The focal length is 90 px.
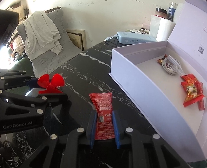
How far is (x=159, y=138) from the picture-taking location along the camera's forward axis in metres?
0.058

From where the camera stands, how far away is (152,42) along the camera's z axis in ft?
0.589

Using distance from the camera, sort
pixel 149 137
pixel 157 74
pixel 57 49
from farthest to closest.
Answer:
pixel 57 49 → pixel 157 74 → pixel 149 137

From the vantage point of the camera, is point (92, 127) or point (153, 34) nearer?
point (92, 127)

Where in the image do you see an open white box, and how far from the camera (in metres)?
[135,81], 0.119 metres

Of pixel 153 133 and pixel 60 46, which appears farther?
pixel 60 46

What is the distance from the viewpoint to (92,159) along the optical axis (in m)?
0.085

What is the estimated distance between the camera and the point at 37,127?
65 mm

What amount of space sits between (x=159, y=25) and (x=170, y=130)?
358 mm

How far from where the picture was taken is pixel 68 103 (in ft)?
0.463

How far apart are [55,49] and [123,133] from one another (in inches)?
31.46

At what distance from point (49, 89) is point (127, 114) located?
5.04 inches

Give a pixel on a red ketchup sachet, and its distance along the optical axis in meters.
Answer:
[103,113], 0.119 meters

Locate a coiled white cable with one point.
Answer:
(172, 65)

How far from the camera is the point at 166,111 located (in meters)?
0.083

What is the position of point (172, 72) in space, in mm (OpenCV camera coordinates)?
(169, -32, 175)

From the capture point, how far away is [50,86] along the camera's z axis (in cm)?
12.7

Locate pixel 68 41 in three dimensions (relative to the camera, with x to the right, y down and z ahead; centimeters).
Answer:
(-32.1, -39.6, 72.2)

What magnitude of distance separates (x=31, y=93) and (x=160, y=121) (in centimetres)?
24.5

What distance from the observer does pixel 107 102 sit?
0.132 meters
